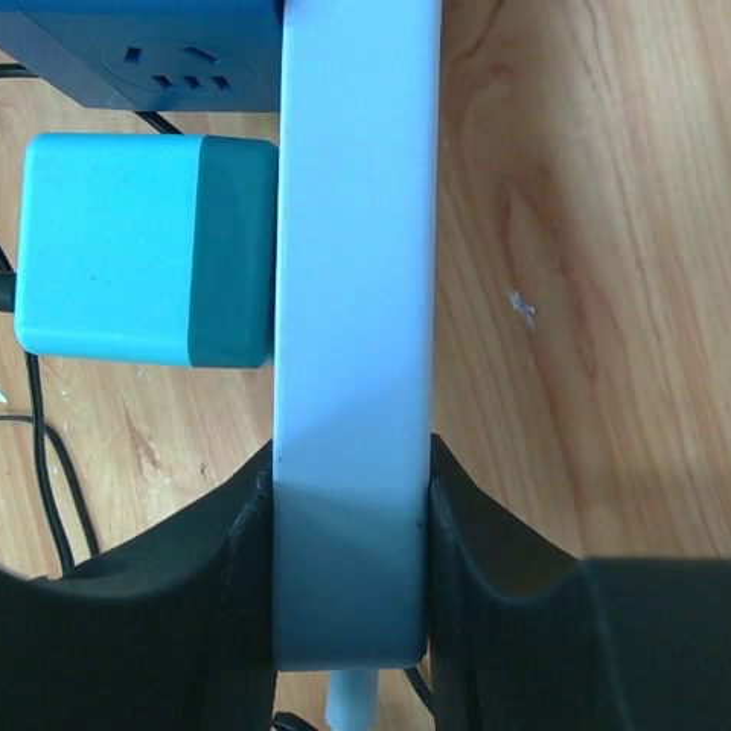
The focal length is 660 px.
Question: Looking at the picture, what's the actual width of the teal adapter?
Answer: 0.044 m.

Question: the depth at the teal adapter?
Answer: 0.112 m.

